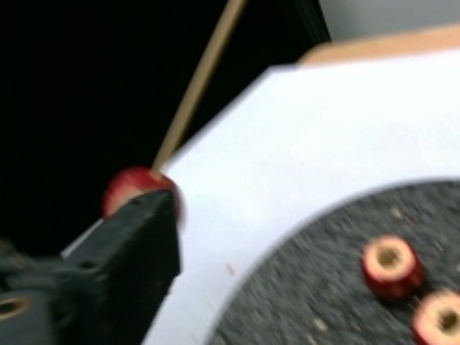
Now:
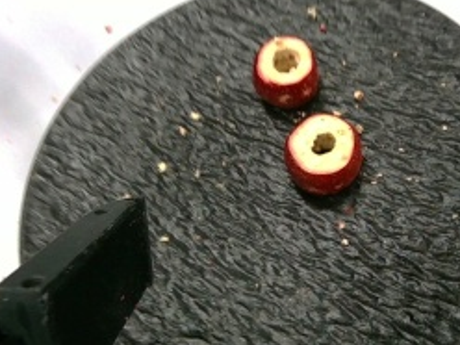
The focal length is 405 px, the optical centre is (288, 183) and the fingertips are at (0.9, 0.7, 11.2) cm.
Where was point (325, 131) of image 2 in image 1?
[444, 307]
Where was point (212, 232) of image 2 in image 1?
out of view
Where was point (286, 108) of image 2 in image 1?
[402, 299]
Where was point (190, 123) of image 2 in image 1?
[319, 335]
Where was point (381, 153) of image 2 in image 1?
out of view
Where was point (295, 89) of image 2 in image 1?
[406, 280]
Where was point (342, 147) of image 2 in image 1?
out of view
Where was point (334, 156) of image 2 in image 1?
out of view
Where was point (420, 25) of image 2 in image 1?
out of view
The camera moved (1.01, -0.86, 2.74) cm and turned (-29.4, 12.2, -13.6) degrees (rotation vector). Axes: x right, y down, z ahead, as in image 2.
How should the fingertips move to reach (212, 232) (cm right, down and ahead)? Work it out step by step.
Same point in image 1: out of view, so can't triangulate
Depth ≈ 16.7 cm
Right of the camera = (x − centre x) × depth / focal length = (212 − 288) × 16.7 / 405 = -3.1 cm
Down from the camera = (y − centre y) × depth / focal length = (232 − 183) × 16.7 / 405 = 2.0 cm
From the fingertips = (right, down, depth) − fingertips = (-3.1, 2.0, 16.7) − (0.9, 0.7, 11.2) = (-4.0, 1.3, 5.5) cm
Between the fingers? no
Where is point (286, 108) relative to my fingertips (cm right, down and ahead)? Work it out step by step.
Same point in image 1: (402, 299)
Lens distortion: small
Corrected for the turn = (402, 299) rotated by (29.4, -12.2, 13.6) degrees = (306, 100)
Parallax in x = 306 − 286 = 20 px
Pixels from centre = 306 − 288 = 18 px
Depth = (focal length × move right − pixels from centre × move ahead) / parallax = (405 × 1.01 − 18 × 2.74) / 20 = (409.05 − 49.32) / 20 = 359.73 / 20 = 18.0 cm
Right of the camera = (x − centre x) × depth / focal length = (286 − 288) × 18.0 / 405 = -0.1 cm
Down from the camera = (y − centre y) × depth / focal length = (108 − 183) × 18.0 / 405 = -3.3 cm
From the fingertips = (right, down, depth) − fingertips = (-0.1, -3.3, 18.0) − (0.9, 0.7, 11.2) = (-1.0, -4.0, 6.8) cm
Between the fingers? no
